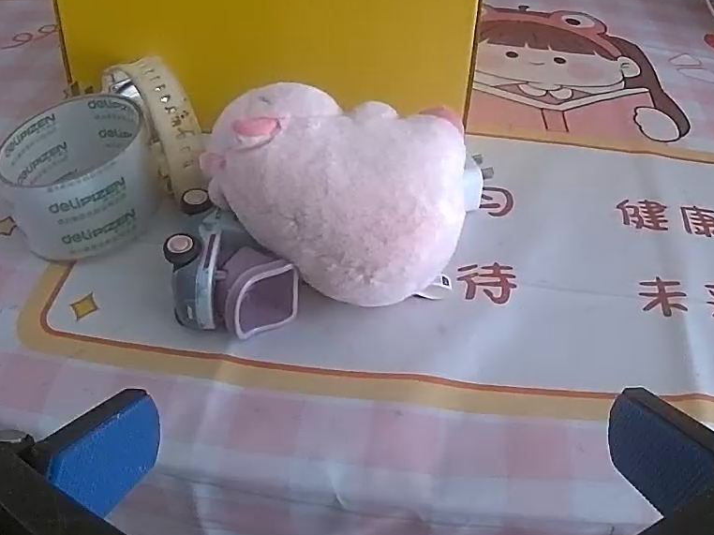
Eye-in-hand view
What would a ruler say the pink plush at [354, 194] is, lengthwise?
Approximately 0.103 m

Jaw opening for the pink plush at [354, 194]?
Approximately 0.070 m

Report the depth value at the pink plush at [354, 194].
Approximately 0.256 m

